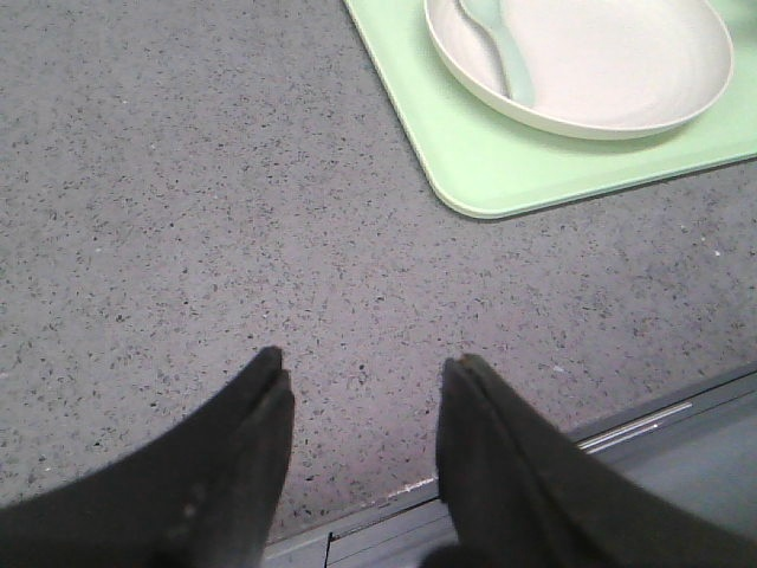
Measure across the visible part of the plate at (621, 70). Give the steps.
Physical size ≈ 19.8 cm
Edges: (448, 69), (732, 69)
Size in pixels = 732 - 448 = 284 px
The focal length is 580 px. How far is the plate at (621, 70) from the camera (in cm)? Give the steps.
Distance from the camera = focal length * physical size / size in pixels = 580 * 19.8 / 284 = 40.4 cm
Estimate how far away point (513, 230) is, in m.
0.354
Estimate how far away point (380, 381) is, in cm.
29.6
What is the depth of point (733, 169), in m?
0.395
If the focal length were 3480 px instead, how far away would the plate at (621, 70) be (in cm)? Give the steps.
Distance from the camera = focal length * physical size / size in pixels = 3480 * 19.8 / 284 = 242.6 cm
